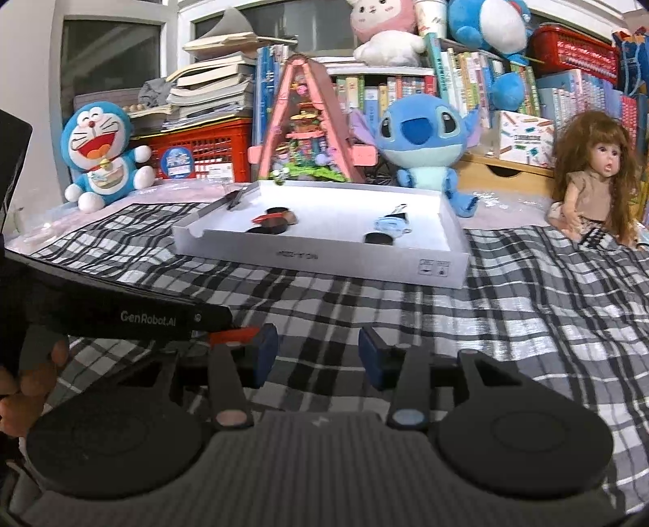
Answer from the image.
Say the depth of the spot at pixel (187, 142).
58.5 centimeters
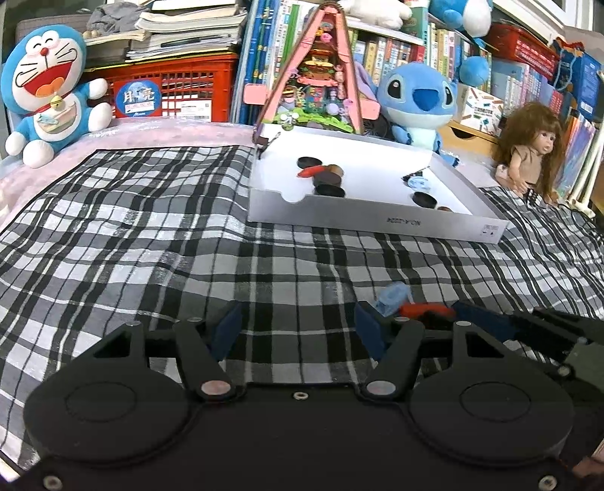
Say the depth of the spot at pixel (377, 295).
20.0 centimeters
